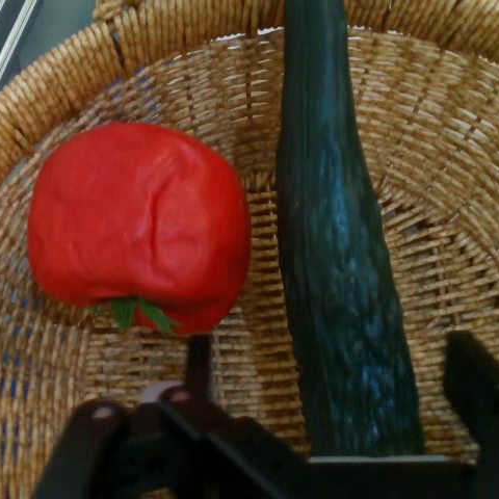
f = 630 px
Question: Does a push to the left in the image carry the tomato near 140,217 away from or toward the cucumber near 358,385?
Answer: Away from.

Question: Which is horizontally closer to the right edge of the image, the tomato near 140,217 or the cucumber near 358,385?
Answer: The cucumber.

